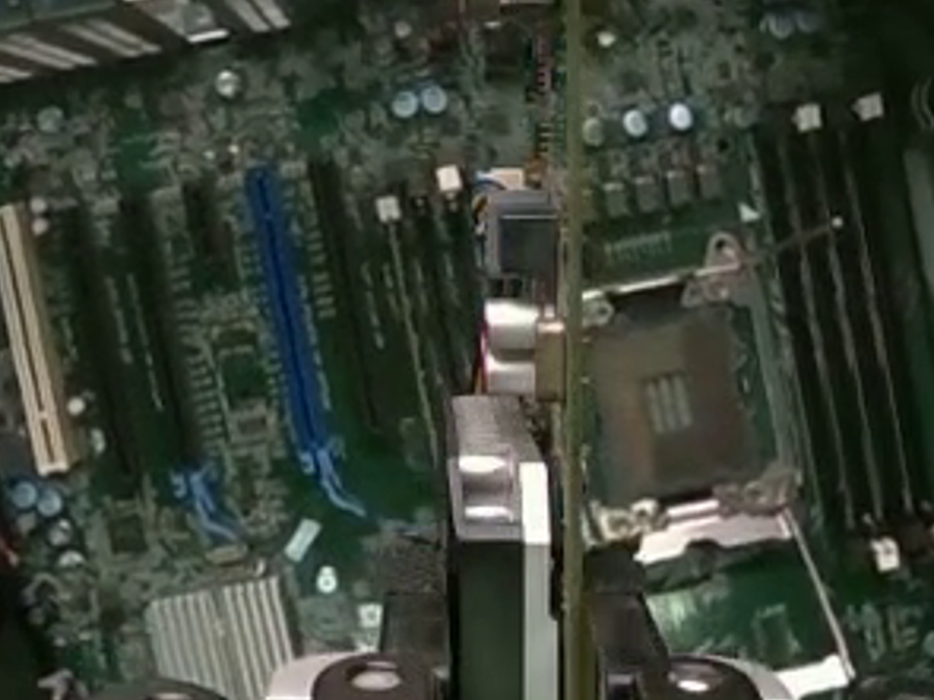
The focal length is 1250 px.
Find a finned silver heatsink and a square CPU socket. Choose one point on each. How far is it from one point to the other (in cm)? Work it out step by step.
Finned silver heatsink: at (220, 635), depth ≈ 40.0 cm
Square CPU socket: at (682, 397), depth ≈ 40.7 cm
Offset across the image ≈ 16.8 cm
Depth offset = 40.7 − 40.0 = 0.7 cm
Total distance = √(offset across the image² + depth offset²) = √(16.8² + 0.7²) = 16.8 cm
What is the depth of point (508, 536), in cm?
13.5
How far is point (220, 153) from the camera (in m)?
0.40
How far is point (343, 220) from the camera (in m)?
0.40
